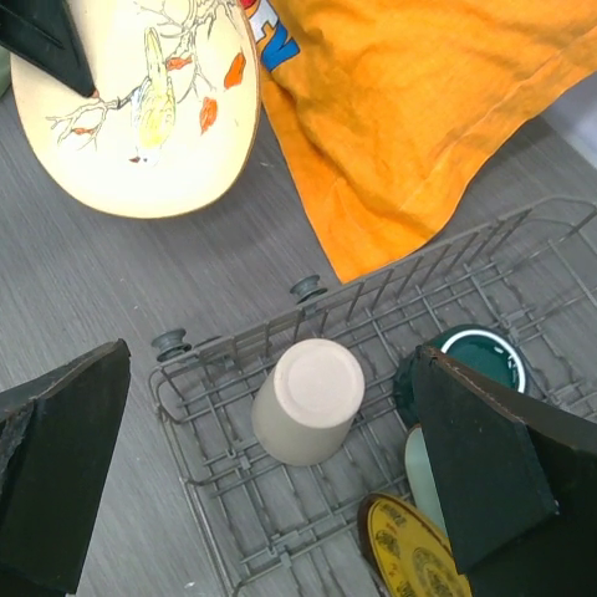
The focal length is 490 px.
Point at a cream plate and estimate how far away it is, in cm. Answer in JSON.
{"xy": [156, 148], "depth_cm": 40.0}
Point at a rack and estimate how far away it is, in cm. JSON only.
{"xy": [547, 274], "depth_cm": 51.0}
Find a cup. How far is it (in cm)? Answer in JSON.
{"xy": [305, 407], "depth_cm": 31.2}
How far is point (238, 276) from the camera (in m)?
0.498
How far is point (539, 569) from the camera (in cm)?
7.8
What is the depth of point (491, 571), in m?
0.094
